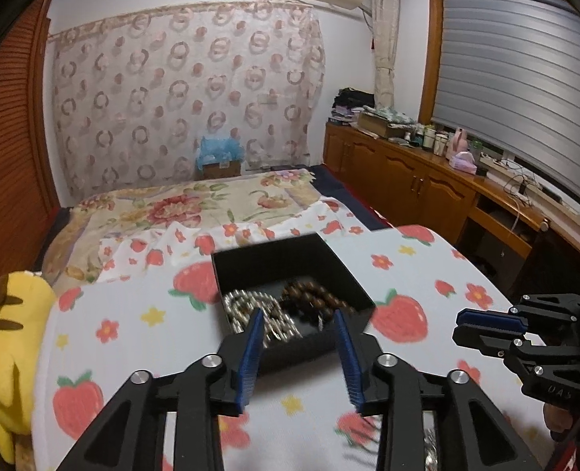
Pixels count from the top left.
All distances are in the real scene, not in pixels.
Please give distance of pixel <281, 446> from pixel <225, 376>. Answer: 14.4 cm
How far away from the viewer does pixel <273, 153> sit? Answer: 207.0 cm
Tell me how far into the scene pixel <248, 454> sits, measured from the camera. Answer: 13.4 cm
